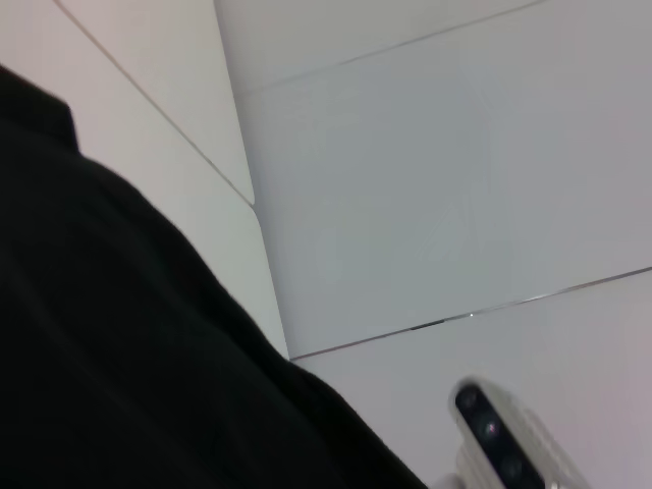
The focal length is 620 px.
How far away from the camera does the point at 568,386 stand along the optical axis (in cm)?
74.0

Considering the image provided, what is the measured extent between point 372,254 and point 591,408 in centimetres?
31.6

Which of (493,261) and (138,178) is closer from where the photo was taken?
(138,178)

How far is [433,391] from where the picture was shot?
0.77 m

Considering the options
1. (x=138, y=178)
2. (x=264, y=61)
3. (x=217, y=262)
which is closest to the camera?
(x=138, y=178)

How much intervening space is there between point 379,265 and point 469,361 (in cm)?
16.3

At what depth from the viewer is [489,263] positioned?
782mm

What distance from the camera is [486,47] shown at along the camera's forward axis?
836 mm

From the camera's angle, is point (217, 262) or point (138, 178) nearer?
point (138, 178)

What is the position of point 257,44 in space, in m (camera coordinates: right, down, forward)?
(-0.088, -0.293, 0.892)

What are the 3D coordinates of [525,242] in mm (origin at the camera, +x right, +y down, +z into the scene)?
(258, -7, 779)

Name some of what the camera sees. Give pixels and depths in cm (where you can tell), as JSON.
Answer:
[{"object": "pale counter", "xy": [429, 204], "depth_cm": 81.0}, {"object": "shirt", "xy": [122, 358]}]

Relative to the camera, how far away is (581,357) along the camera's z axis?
2.438 feet

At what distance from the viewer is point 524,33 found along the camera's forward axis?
831 mm

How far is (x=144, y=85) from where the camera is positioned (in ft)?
1.68

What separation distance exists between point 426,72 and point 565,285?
334 millimetres

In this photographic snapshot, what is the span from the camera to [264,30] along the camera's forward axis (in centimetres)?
89.3

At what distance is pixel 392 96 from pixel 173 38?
323 millimetres
